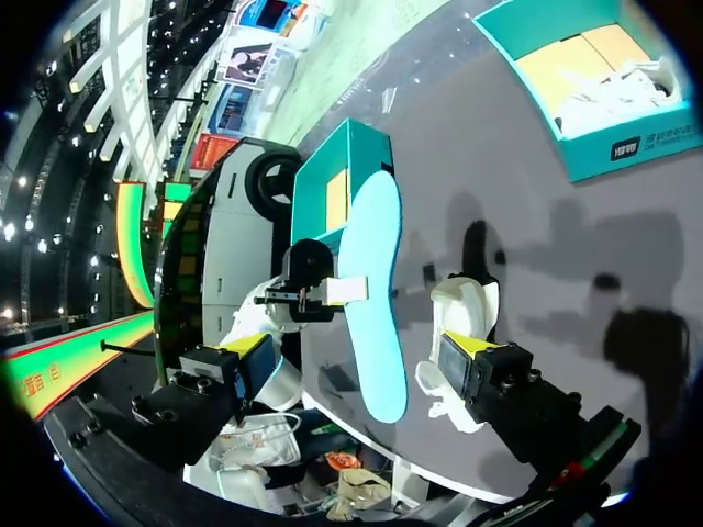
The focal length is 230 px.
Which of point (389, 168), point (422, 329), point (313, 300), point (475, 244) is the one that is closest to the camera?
point (313, 300)

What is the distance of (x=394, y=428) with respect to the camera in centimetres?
48.5

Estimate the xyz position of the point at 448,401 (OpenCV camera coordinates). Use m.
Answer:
(0.144, 0.232, 0.290)

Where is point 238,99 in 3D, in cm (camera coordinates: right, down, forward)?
(-374.2, -489.5, 553.4)

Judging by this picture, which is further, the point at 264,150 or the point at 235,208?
the point at 264,150

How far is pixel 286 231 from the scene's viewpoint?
111.28 inches

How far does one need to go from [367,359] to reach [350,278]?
8.0 centimetres

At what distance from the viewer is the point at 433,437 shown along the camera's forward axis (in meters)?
0.387

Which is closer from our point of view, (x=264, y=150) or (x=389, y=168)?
(x=389, y=168)

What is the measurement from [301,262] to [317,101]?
3812mm

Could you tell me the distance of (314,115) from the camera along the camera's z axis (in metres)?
3.169

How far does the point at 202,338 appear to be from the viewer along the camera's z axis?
2.077 m

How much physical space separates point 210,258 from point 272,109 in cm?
499.4

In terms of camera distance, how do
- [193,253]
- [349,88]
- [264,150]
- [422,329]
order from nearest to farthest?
[422,329], [193,253], [349,88], [264,150]

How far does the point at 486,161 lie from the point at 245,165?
2904mm

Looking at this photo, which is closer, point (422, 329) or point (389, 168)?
point (422, 329)

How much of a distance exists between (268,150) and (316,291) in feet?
10.387

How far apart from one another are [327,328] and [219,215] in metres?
2.207

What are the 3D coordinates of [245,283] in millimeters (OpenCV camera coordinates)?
(-1255, 348, 2414)

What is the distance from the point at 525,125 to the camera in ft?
0.945

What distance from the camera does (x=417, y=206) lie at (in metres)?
0.509

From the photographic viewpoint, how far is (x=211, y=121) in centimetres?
529.1

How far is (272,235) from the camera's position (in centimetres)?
270.5
